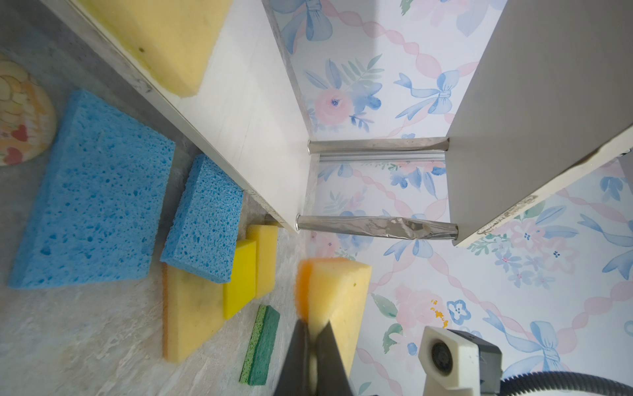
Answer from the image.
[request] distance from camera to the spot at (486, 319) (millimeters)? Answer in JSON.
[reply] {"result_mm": 625}
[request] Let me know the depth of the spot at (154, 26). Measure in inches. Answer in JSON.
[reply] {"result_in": 4.7}
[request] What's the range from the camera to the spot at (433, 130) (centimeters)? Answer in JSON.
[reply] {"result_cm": 74.5}
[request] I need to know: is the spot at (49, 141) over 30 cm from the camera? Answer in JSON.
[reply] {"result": false}
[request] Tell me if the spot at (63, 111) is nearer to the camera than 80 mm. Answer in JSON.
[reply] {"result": false}
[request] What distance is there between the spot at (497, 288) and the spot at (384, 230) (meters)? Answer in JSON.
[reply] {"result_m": 0.527}
